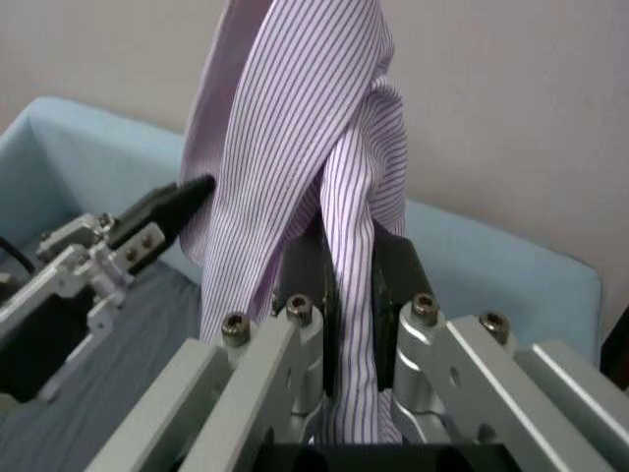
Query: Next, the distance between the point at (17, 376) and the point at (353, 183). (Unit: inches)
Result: 9.7 inches.
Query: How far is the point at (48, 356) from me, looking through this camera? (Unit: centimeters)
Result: 22.2 centimeters.
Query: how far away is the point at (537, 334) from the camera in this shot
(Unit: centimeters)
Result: 52.3 centimeters.
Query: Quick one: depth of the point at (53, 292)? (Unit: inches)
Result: 8.3 inches.
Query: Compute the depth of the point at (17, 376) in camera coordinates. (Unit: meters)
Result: 0.210 meters.
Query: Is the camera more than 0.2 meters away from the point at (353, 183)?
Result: No.
